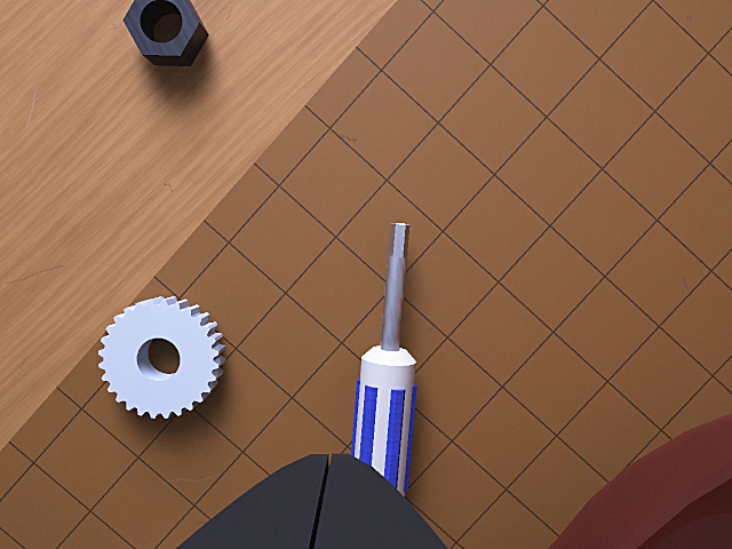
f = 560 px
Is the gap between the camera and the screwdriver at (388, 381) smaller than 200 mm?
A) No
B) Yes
B) Yes
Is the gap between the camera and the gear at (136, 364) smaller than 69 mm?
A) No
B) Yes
A) No
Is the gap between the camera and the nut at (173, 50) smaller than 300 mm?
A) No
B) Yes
B) Yes
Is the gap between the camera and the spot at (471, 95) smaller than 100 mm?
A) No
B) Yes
A) No
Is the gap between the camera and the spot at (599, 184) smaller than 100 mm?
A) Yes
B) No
B) No
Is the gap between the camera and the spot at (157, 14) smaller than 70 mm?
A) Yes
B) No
B) No
